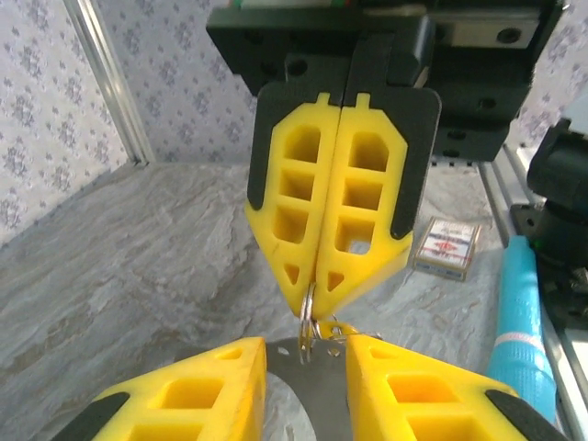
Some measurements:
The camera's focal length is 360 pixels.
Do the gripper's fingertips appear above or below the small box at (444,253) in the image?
Below
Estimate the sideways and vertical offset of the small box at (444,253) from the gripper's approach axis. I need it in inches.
Right by 6.3in, then down by 5.3in
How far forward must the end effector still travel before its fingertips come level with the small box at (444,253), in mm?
283mm
